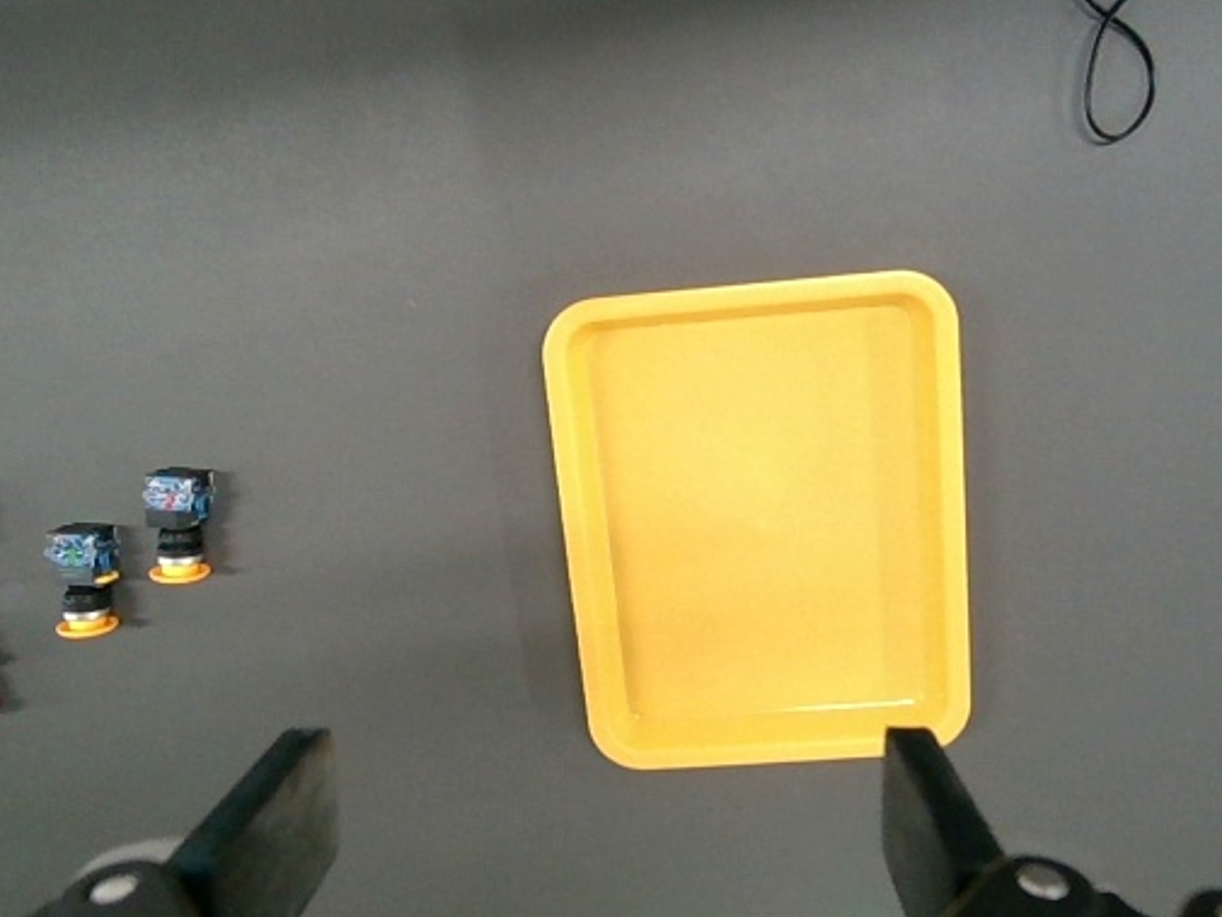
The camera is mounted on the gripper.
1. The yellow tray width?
Close to 10.3 in.
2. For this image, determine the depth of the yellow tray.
It's about 25.2 in away.
